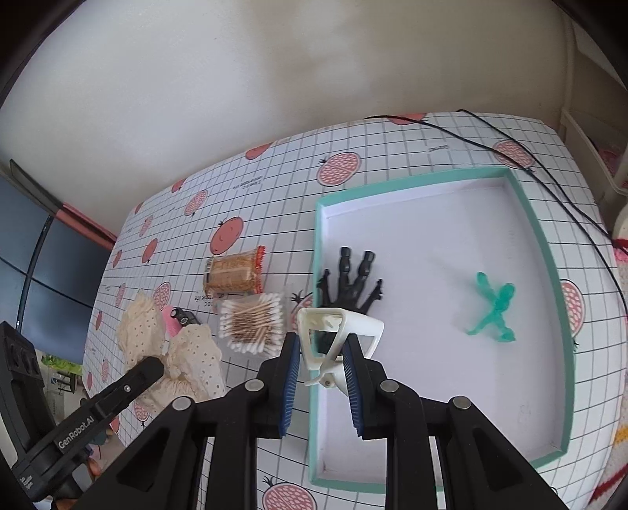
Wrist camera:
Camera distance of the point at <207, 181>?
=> ~0.474 m
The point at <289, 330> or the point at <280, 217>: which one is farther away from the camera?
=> the point at <280, 217>
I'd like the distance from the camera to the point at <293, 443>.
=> ~0.200 m
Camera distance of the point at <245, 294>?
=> ~0.288 m
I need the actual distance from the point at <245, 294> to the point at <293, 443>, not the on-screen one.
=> ~0.181 m
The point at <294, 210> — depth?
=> ~0.319 m
